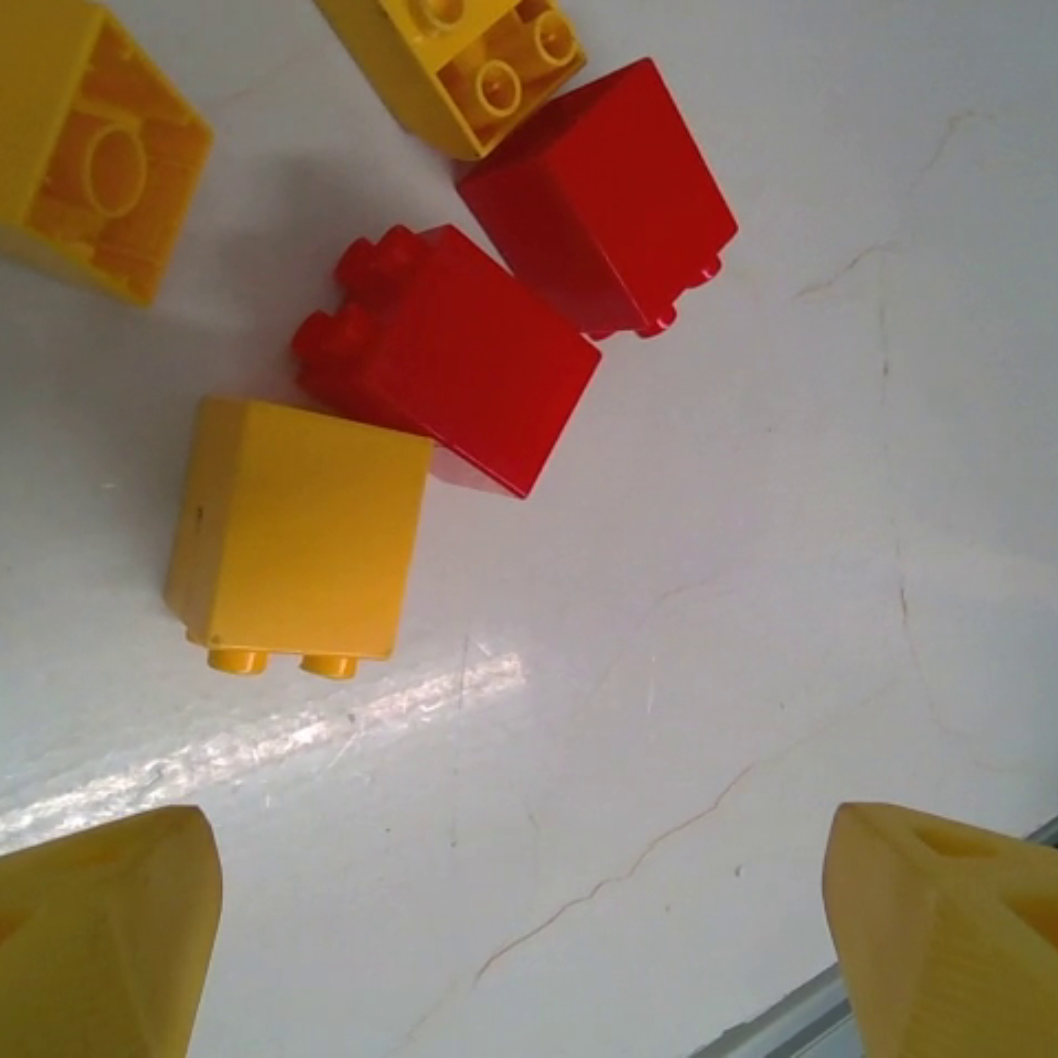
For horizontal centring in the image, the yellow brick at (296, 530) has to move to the right.
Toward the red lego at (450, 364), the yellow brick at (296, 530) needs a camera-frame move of 2cm right, 3cm up and 1cm forward.
